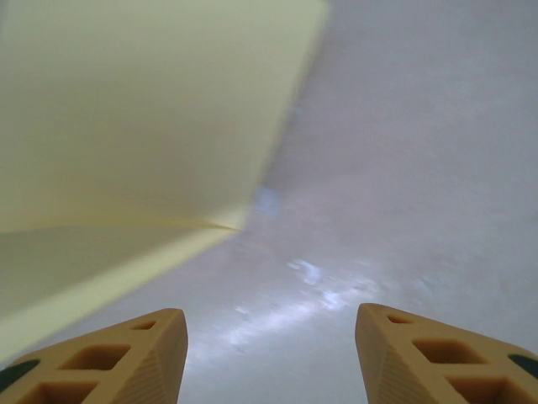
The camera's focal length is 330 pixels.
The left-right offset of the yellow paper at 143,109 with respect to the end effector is 5.1 cm to the left.
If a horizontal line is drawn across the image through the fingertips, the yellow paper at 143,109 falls above it.
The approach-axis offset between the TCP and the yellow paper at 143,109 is 6.6 cm.
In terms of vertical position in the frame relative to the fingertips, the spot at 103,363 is further down.
